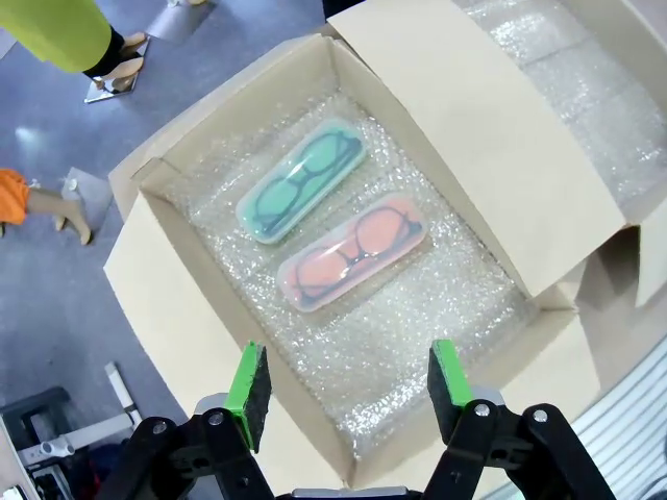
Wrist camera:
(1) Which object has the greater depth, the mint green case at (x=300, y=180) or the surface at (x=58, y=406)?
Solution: surface at (x=58, y=406)
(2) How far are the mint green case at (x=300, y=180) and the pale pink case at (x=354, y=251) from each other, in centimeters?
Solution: 10.4
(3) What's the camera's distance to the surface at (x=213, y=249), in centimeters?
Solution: 43.5
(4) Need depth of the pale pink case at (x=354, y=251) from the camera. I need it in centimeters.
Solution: 41.3
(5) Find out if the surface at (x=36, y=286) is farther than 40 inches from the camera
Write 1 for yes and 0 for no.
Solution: 1
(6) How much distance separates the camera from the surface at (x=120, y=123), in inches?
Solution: 61.1
